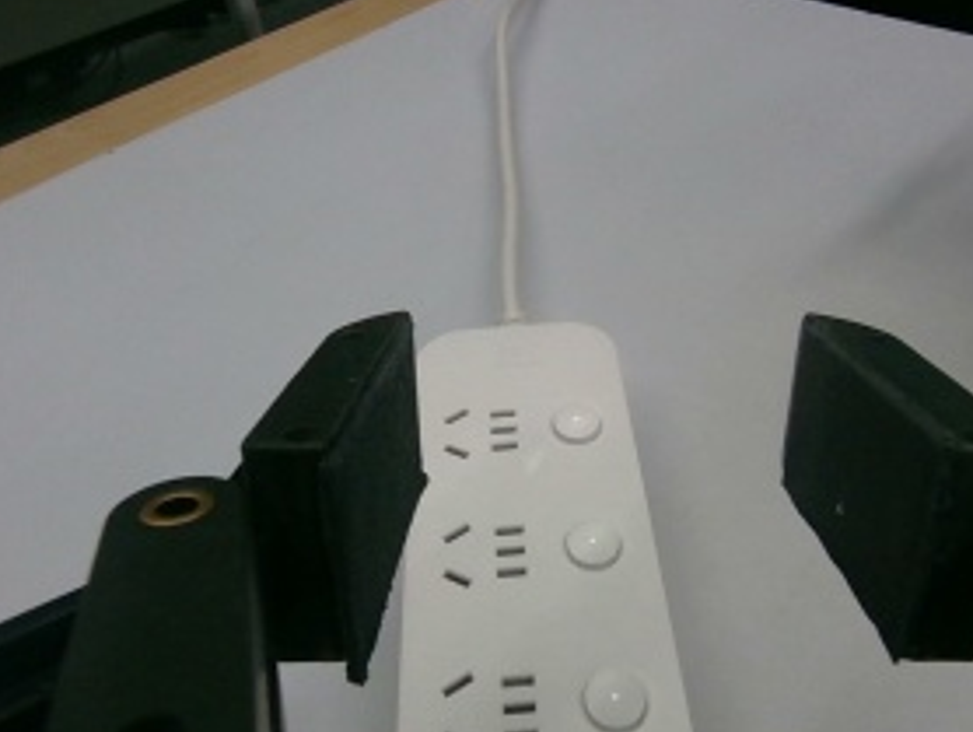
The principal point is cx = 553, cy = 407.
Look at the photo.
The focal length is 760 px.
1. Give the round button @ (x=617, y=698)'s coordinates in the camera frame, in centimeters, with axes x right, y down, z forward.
[1.5, 6.9, 17.8]
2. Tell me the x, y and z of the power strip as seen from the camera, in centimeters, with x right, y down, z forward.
[-0.2, 7.4, 17.5]
